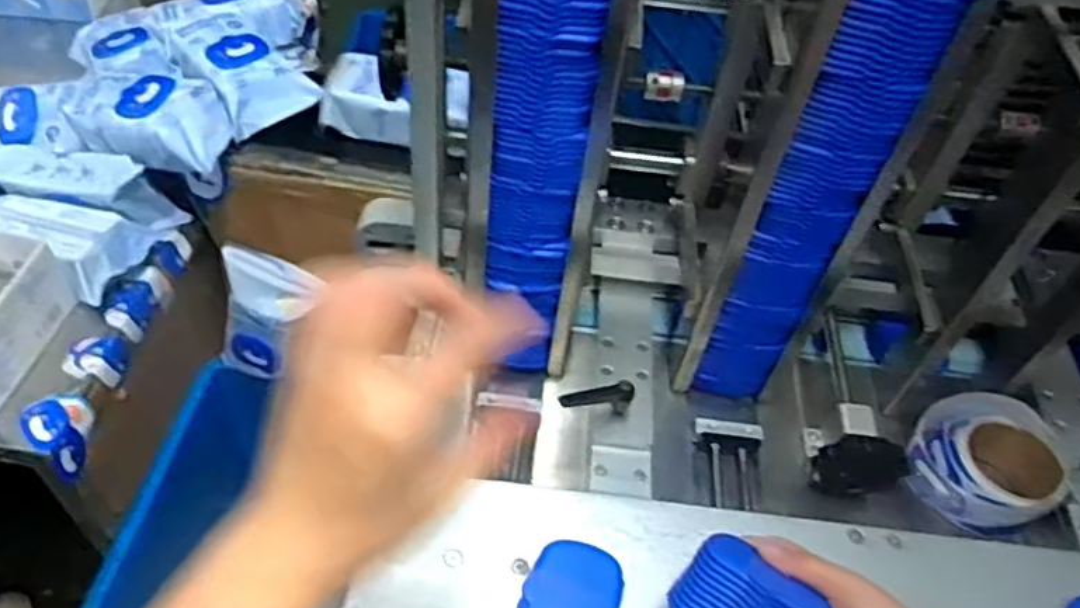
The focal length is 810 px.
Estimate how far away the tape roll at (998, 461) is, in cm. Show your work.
Edges: (908, 467), (1069, 468)
Real size: about 14.2 cm
Apparent size = sqrt((1069 - 908)^2 + (468 - 467)^2) = 161 px
Distance from the camera = focal length * real size / apparent size = 810 * 14.2 / 161 = 71.4 cm
